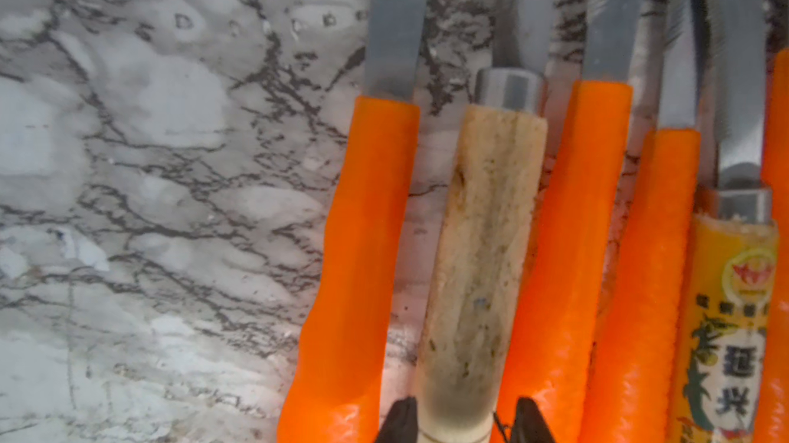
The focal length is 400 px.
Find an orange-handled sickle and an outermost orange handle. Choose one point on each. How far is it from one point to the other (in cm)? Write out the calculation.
Orange-handled sickle: pixel (632, 370), depth ≈ 11.3 cm
Outermost orange handle: pixel (329, 414), depth ≈ 10.2 cm
Gap across the image ≈ 8.3 cm
Depth gap = 11.3 - 10.2 = 1.1 cm
Straight-line distance = √(gap across the image² + depth gap²) = √(8.3² + 1.1²) = 8.4 cm
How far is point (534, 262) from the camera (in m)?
0.11
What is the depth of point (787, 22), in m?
0.10
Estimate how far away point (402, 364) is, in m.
0.12
